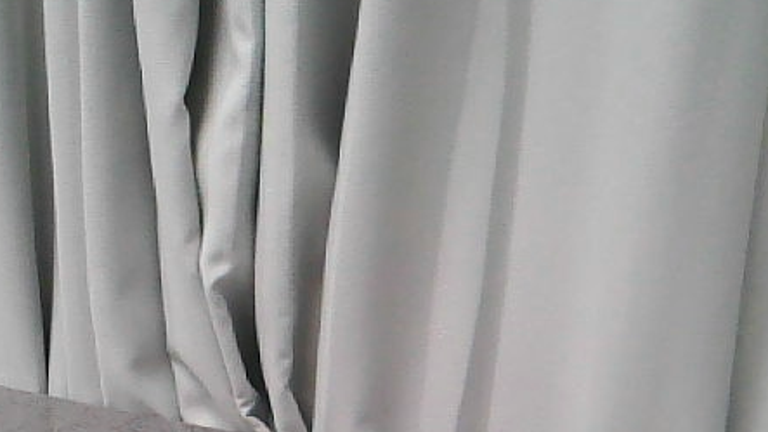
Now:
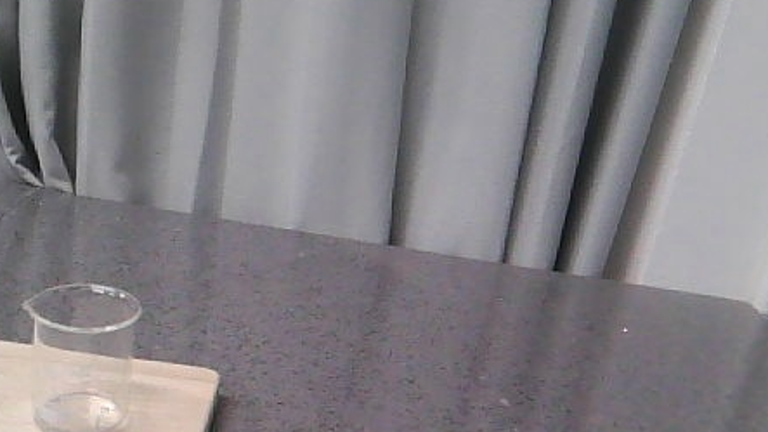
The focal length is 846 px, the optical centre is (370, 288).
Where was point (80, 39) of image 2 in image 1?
[322, 277]
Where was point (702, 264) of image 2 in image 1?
out of view
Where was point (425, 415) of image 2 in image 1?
out of view
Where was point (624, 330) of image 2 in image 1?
out of view
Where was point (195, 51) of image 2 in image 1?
[455, 283]
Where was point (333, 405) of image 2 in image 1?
out of view
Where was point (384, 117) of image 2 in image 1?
[709, 369]
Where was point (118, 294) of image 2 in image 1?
out of view
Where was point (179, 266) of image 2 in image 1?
out of view
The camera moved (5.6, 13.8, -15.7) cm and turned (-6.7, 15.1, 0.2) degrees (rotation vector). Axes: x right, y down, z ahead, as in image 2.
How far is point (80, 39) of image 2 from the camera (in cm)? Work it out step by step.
In image 1: (322, 277)
Lens distortion: small
Without the rotation = (322, 277) rotated by (6.7, -15.1, -0.2) degrees = (87, 174)
Parallax in y = 174 - 39 = 135 px
Pixels from centre = 174 - 288 = -114 px
Depth = (focal length * move down - pixels from centre * move ahead) / parallax = (846 * 13.8 - (-114) * (-15.7)) / 135 = (11674.8 - 1789.8) / 135 = 9885 / 135 = 73.2 cm
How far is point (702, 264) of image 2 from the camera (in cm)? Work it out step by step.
In image 1: out of view, so can't triangulate
Estimated depth: about 80.2 cm
